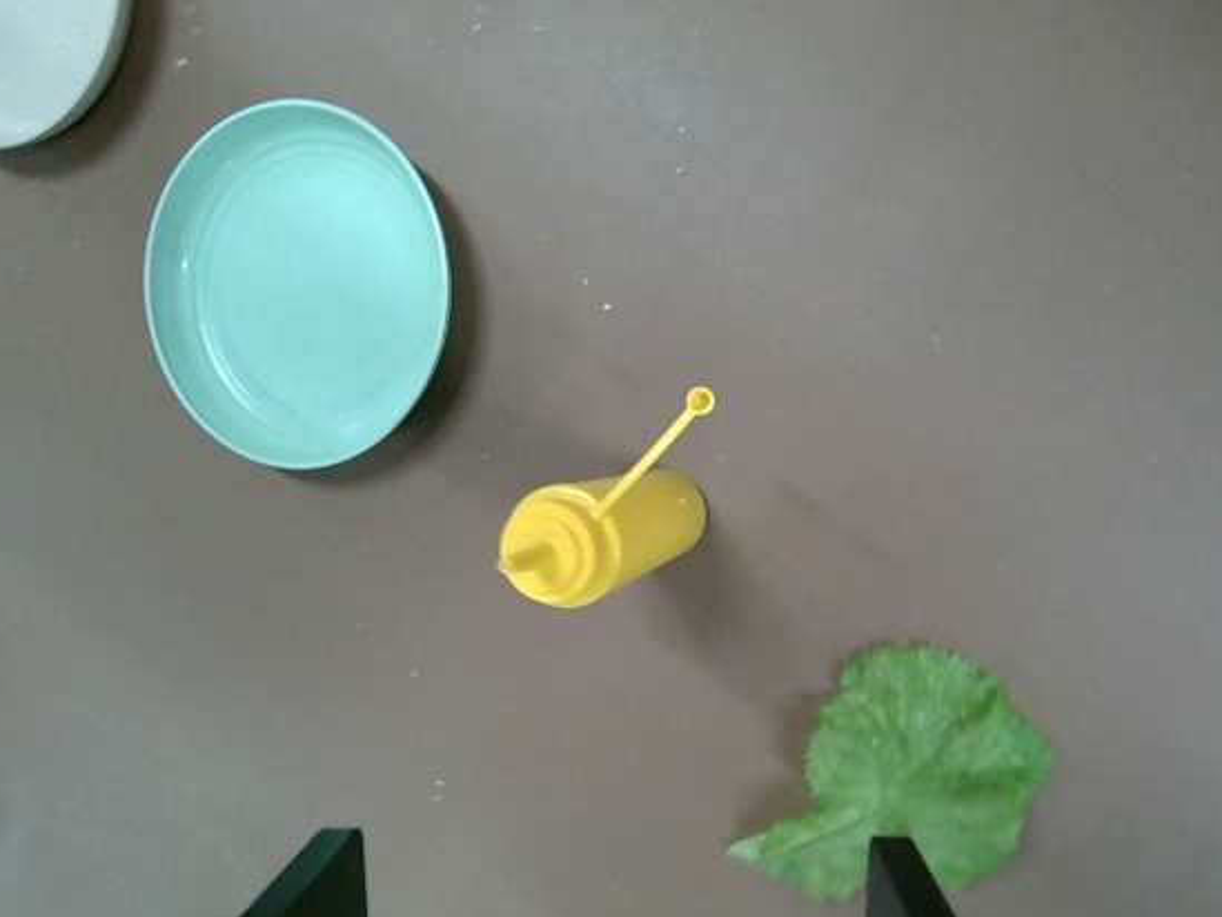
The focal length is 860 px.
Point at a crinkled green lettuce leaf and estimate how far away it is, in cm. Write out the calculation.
Position in the image: (927, 755)
Endpoints: (842, 897), (982, 673)
Size in the image = sqrt((982 - 842)^2 + (897 - 673)^2) = 264 px
Actual size ≈ 14.0 cm
Distance from the camera = focal length * actual size / size in the image = 860 * 14.0 / 264 = 45.6 cm
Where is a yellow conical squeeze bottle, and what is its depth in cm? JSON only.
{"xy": [579, 539], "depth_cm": 31.4}
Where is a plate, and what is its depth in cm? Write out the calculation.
Position in the image: (299, 261)
Endpoints: (297, 101), (297, 468)
Size in the image = 468 - 101 = 367 px
Actual size ≈ 19.9 cm
Distance from the camera = focal length * actual size / size in the image = 860 * 19.9 / 367 = 46.6 cm
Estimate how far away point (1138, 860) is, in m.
0.416
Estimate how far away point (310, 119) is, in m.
0.464
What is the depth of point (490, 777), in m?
0.506
